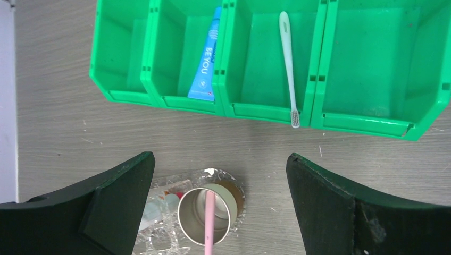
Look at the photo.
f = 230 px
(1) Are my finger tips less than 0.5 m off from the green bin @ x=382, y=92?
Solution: yes
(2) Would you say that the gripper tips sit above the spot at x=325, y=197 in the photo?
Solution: yes
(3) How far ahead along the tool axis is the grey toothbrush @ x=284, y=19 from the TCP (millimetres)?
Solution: 257
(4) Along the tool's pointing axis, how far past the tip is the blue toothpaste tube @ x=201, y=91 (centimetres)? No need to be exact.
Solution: 19
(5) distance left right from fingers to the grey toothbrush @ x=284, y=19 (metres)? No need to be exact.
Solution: right by 0.09
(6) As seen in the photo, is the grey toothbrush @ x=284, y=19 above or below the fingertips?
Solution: above
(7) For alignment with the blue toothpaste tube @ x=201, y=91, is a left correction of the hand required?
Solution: yes
